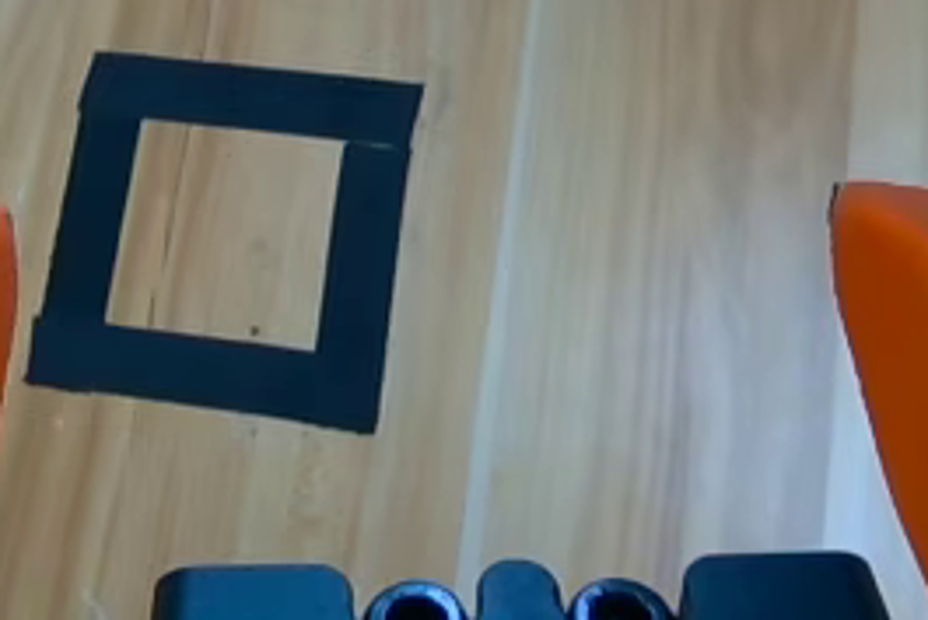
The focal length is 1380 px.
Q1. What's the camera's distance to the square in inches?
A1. 16.1 inches

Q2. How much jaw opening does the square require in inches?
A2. 4.0 inches

